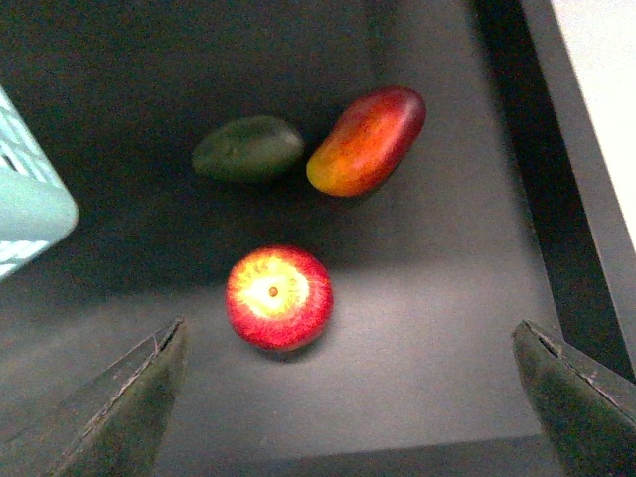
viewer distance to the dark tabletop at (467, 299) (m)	0.337
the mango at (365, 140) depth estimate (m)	0.328
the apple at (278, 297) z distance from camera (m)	0.272
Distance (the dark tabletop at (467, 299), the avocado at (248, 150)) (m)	0.224
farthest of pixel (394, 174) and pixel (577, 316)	pixel (394, 174)
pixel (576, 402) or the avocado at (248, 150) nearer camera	pixel (576, 402)
